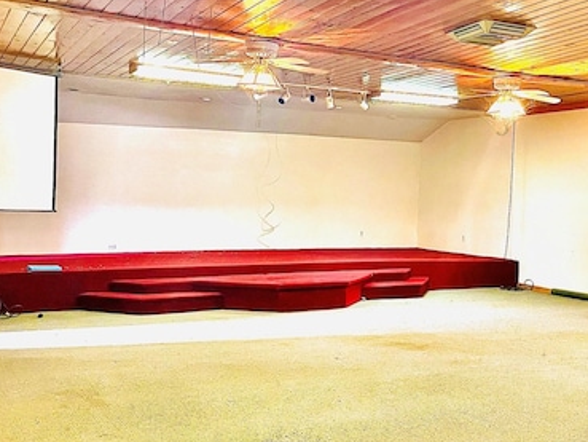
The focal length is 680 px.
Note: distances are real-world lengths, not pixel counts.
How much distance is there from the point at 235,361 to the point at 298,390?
3.13ft

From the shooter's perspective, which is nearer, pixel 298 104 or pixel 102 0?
pixel 102 0

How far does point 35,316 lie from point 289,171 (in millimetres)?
4889

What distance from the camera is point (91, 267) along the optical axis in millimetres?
8265

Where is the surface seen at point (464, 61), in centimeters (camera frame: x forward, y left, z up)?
(654, -168, 157)

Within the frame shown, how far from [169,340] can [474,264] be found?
5.29 metres

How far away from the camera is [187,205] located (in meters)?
10.6

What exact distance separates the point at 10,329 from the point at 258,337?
7.72 feet

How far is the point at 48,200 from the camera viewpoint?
23.8 ft

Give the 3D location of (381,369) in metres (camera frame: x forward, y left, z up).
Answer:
(5.21, -0.68, -1.14)

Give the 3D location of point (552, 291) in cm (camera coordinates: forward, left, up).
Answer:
(940, -369, -100)

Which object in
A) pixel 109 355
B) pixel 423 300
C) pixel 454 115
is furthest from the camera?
pixel 454 115

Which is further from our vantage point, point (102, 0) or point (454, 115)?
point (454, 115)

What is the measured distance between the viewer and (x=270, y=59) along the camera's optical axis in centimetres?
627

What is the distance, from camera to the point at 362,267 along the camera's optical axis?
9.55 m

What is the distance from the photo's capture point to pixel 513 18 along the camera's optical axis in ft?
16.2

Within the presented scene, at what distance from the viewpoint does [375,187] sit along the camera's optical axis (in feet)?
39.0

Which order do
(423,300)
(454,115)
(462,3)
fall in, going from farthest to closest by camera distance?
(454,115)
(423,300)
(462,3)

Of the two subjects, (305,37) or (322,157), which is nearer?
(305,37)

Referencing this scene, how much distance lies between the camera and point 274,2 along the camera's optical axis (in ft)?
15.5

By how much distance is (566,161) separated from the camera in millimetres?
9192

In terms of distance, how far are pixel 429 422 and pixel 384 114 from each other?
7.48 m

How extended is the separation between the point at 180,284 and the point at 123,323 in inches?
44.9
